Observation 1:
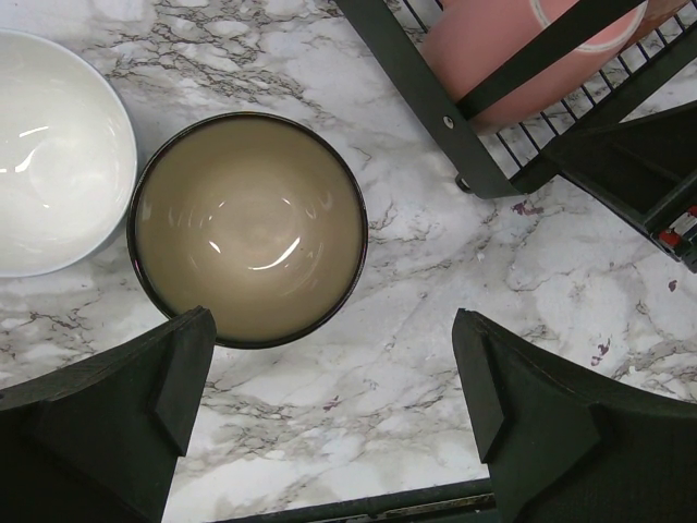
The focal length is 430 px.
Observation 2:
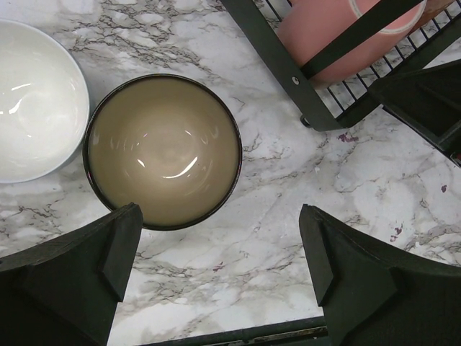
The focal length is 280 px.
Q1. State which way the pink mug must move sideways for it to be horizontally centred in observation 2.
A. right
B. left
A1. B

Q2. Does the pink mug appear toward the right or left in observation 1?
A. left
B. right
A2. B

